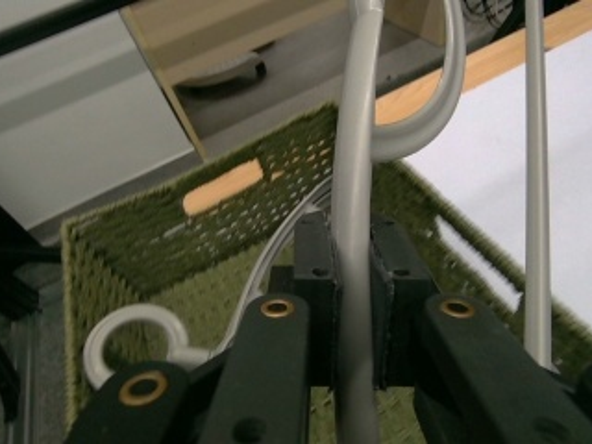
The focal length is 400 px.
Query: Could you estimate how far the point at (17, 147) is from the camera?
Result: 4.1 ft.
Query: Could you estimate how far the point at (52, 189) is from the camera?
Result: 4.5 ft.
Query: Could you estimate how far the point at (19, 148) is from the camera?
Result: 4.1 ft.
Query: Could you estimate how far the point at (228, 117) is from the camera?
Result: 5.8 ft.
Query: Could you estimate how far the point at (382, 254) is from the camera?
Result: 0.3 ft.
Query: Could you estimate how far the point at (574, 276) is from the camera?
Result: 1.1 ft.
